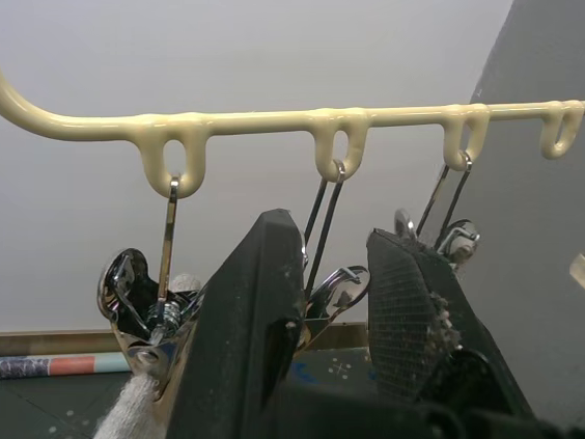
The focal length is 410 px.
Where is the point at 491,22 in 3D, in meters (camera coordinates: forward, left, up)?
(0.689, -0.343, 0.340)

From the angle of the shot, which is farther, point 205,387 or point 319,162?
point 319,162

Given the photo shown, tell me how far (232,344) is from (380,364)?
0.125ft

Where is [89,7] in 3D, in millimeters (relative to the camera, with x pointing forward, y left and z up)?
(518, 260, 271)

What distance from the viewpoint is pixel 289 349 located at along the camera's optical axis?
66mm

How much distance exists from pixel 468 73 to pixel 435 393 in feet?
2.550

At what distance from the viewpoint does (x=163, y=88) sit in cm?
59.3

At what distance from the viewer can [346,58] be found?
64.4cm

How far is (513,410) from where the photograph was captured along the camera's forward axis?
2.36 inches

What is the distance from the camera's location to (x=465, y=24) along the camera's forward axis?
67.6 cm

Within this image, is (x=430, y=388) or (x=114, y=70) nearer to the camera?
(x=430, y=388)

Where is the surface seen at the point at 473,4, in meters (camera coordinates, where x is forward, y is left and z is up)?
(0.662, -0.300, 0.357)

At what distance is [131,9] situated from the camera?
0.530 meters

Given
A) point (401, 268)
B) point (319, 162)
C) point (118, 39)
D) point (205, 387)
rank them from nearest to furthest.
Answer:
point (205, 387), point (401, 268), point (319, 162), point (118, 39)

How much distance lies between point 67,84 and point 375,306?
1.988 ft

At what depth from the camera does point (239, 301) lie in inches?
2.68

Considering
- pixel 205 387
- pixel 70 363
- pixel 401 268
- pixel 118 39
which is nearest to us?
pixel 205 387

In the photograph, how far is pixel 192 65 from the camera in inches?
23.15

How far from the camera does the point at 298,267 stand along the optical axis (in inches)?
3.01

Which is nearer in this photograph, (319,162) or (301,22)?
(319,162)

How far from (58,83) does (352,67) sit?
1.417ft

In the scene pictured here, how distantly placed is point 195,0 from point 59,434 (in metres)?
0.732

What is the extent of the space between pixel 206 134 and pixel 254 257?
2.54 inches
